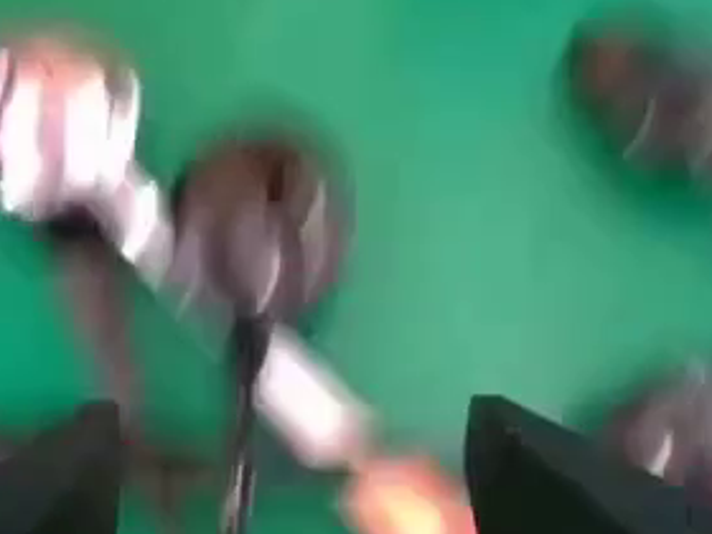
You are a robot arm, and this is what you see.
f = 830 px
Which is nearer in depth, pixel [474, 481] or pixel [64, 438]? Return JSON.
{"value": "pixel [64, 438]"}
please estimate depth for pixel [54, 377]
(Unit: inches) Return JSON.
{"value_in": 6.8}
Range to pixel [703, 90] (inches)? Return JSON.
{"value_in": 8.2}
